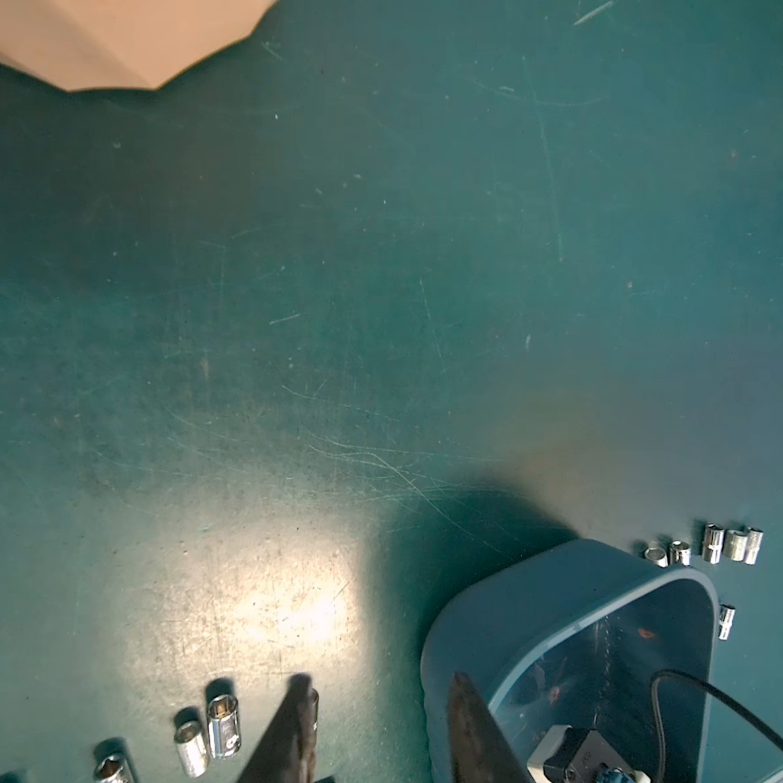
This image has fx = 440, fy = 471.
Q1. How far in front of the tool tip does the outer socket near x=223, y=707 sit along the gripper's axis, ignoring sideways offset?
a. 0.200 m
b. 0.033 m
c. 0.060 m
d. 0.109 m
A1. c. 0.060 m

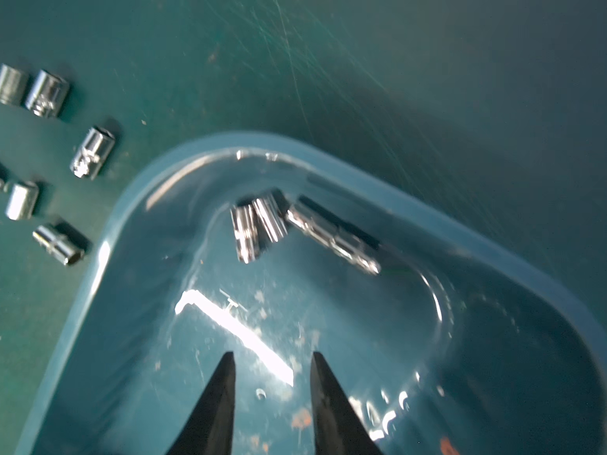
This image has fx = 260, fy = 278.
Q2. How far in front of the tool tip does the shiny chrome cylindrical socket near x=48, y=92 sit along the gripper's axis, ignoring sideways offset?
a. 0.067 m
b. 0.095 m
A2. b. 0.095 m

